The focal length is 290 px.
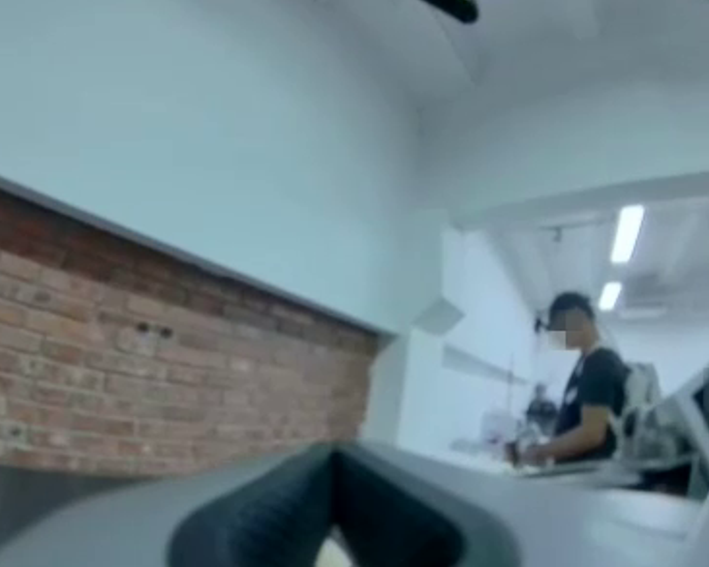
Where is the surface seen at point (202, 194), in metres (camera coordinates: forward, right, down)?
(0.733, -0.420, -0.254)

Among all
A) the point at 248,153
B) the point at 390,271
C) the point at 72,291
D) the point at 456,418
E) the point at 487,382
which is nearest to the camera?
the point at 72,291

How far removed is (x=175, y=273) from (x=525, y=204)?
158.6 cm

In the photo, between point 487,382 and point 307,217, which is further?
point 487,382

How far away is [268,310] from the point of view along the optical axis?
1.019m

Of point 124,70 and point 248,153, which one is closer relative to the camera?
point 124,70

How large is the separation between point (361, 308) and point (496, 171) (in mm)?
1091

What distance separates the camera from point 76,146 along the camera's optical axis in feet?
1.561

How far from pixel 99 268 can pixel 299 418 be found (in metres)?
0.874

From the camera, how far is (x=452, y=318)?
1.595m

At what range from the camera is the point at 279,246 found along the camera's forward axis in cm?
92.9

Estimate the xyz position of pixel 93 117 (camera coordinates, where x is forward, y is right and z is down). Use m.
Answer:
(0.503, -0.629, -0.425)

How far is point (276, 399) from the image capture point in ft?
3.268

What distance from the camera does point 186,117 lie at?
0.703m

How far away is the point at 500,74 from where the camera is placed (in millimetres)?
1662

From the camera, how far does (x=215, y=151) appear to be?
0.774 m

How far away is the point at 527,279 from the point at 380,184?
3.921 m

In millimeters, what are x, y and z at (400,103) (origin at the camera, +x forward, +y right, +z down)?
(1782, 317, -1206)

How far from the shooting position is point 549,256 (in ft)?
11.749

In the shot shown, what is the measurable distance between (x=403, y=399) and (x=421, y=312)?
0.431 meters

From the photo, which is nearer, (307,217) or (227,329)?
(227,329)

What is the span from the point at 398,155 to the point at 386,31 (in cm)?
79.7

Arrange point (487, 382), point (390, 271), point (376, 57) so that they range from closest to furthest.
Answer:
point (390, 271)
point (376, 57)
point (487, 382)
